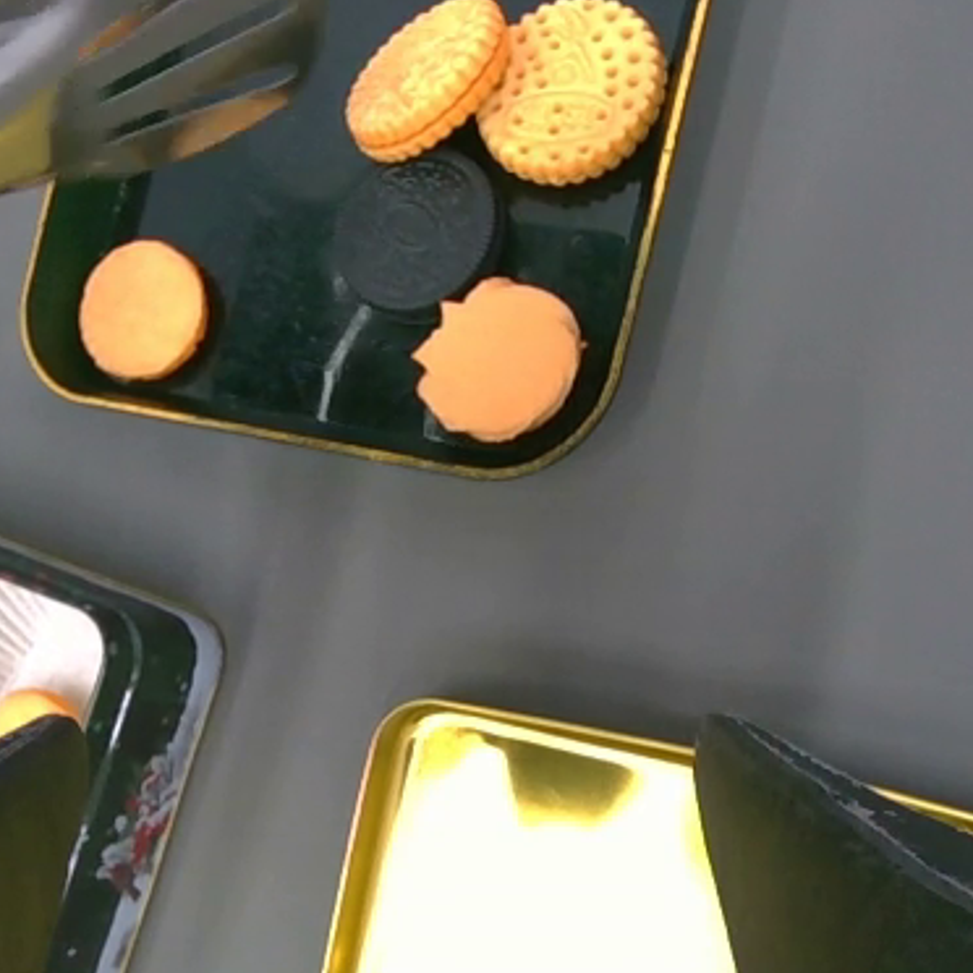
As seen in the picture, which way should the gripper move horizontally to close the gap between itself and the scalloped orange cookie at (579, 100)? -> Right
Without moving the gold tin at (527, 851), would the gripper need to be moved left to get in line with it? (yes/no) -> No
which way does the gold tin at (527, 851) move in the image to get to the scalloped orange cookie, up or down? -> Up
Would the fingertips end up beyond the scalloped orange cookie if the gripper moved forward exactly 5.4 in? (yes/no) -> No
